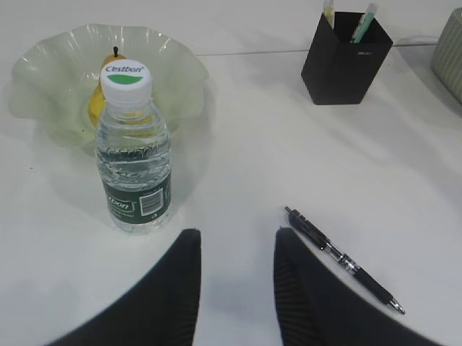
**With the gripper camera view in mind, would the bottle be narrower than 20 mm? (yes/no)**
no

**To move the bottle at 133,151 onto the spot where the green-bodied pen at 366,18 is, which way and how far in camera left/right, up/down and forward/back?**
right 251 mm, up 184 mm, forward 218 mm

**If a person carried the pen holder at 341,68 to the bottle, would they be moving it farther from the camera or closer to the camera?**
closer

**To bring the bottle to the pen holder at 341,68, is the motion to the right or to the left in the image?**
right

**is the bottle down or up from the pen holder at 341,68 in the photo? one word answer**
down

